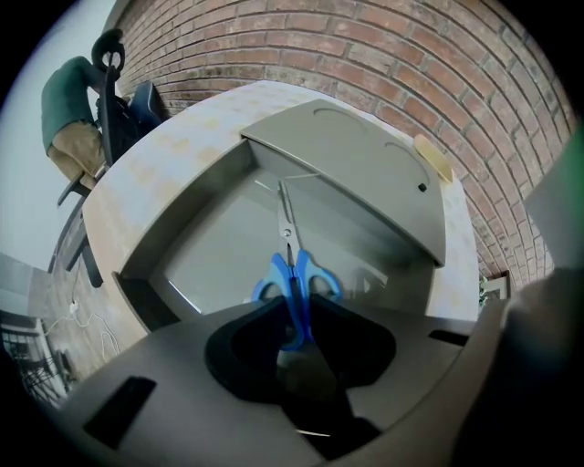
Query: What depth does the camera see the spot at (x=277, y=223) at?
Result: 124 mm
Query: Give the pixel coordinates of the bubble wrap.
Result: not in view
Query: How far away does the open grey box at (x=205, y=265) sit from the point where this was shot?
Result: 98 mm
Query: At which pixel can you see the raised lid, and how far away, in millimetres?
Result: (x=365, y=183), 103 mm
